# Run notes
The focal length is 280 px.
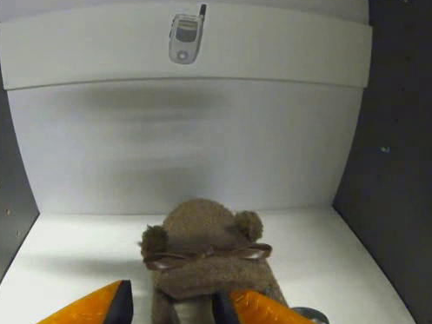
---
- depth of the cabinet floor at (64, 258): 213 millimeters
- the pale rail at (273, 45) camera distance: 220 millimeters
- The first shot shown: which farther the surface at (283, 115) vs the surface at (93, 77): The surface at (283, 115)
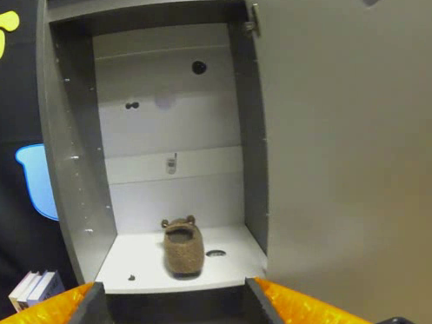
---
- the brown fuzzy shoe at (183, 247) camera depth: 516 millimeters
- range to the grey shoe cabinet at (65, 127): 450 millimeters
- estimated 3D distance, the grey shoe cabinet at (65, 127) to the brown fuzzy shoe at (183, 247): 337 millimeters
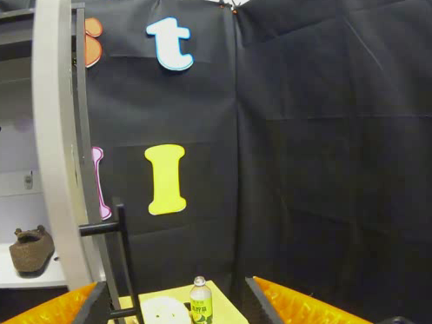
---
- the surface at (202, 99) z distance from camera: 1149 millimeters
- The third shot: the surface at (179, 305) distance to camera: 752 millimeters
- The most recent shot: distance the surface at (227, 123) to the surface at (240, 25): 528 millimeters
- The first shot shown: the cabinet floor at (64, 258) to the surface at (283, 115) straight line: 246 millimeters
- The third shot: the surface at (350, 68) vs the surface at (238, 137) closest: The surface at (350, 68)
